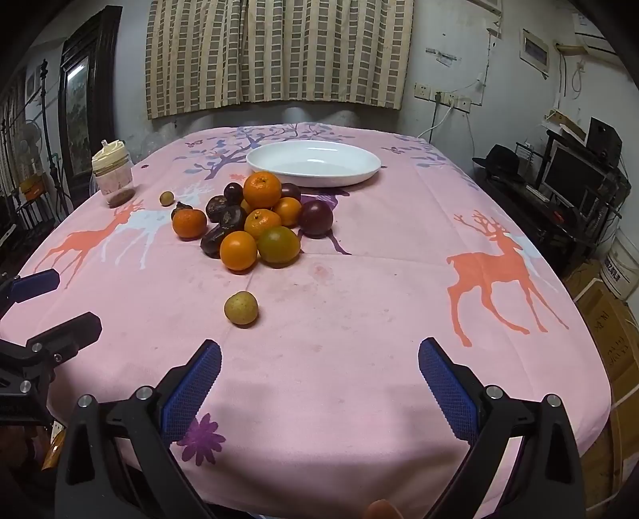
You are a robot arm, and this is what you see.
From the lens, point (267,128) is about 73 centimeters away.
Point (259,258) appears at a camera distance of 24 centimeters.
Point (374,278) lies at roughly 23 centimeters from the camera.
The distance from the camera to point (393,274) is 24 centimeters.
